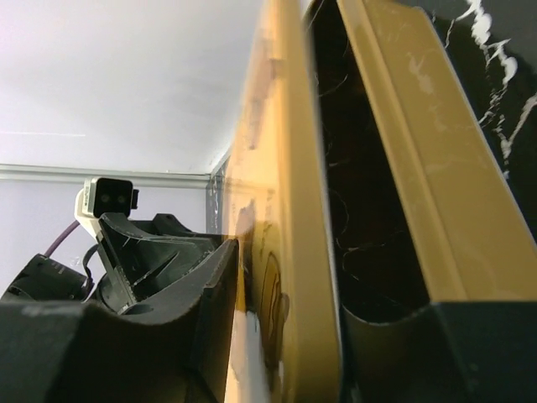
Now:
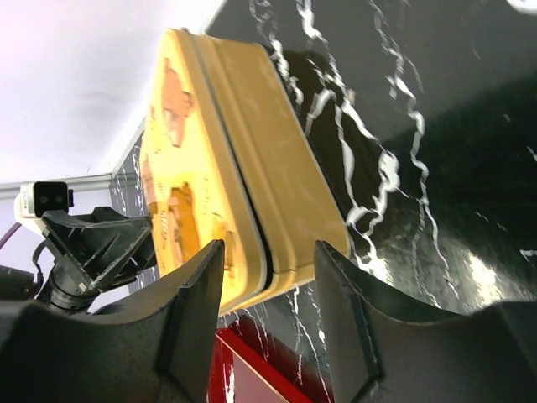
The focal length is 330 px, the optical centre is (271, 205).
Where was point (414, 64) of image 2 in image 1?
out of view
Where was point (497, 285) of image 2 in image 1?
out of view
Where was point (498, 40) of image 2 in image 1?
out of view
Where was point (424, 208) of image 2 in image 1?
out of view
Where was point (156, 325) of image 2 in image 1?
on the gripper
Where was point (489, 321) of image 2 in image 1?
on the gripper
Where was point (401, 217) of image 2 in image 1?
out of view
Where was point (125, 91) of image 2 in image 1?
[239, 84]
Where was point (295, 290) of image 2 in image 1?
hidden
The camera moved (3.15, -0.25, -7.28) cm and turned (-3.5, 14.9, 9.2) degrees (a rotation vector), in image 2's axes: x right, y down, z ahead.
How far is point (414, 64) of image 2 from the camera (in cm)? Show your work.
In image 1: out of view, so can't triangulate
Depth ≈ 15.5 cm
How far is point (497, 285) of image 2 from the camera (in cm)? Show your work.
In image 1: out of view, so can't triangulate
Depth ≈ 14.0 cm
